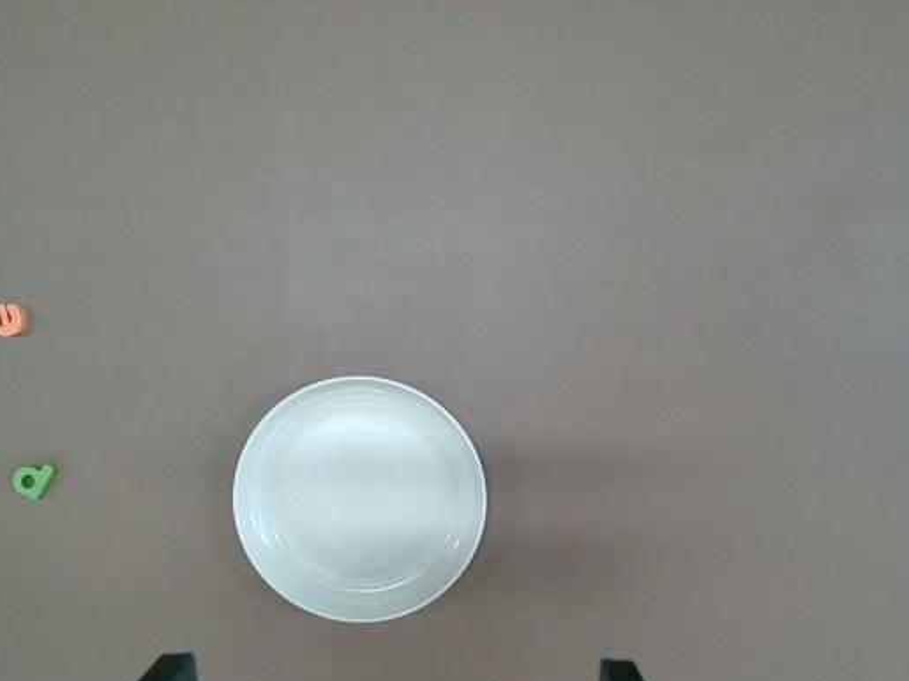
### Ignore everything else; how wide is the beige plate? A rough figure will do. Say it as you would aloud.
Twenty centimetres.

